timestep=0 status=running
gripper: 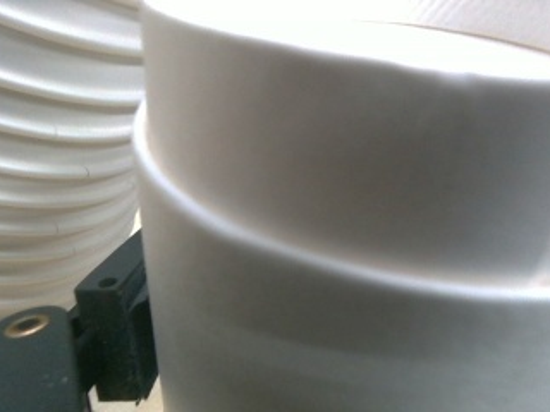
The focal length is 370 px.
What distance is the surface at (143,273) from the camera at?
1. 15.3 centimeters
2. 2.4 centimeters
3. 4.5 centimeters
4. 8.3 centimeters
4.

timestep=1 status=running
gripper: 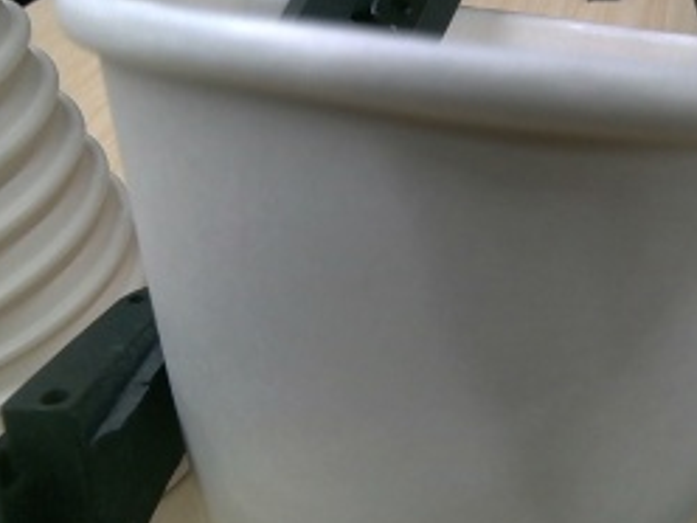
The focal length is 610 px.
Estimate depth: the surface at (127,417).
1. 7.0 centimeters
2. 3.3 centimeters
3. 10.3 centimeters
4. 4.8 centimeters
1.

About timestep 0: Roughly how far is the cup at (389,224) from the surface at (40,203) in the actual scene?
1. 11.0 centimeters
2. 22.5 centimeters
1.

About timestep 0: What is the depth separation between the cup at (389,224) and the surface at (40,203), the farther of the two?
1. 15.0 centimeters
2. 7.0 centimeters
2.

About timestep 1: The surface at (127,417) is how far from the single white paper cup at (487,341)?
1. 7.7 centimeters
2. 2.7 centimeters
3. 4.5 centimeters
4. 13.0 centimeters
3.

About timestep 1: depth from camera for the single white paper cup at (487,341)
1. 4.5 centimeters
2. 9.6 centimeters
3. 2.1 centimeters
1.

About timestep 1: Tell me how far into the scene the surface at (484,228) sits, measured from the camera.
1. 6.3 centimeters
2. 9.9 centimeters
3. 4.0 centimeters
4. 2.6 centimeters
3.

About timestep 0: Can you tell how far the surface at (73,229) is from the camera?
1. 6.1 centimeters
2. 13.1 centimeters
2.

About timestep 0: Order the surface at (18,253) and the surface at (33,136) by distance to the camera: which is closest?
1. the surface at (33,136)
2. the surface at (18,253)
1.

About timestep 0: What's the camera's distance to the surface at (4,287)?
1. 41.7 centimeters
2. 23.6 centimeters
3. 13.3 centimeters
3.

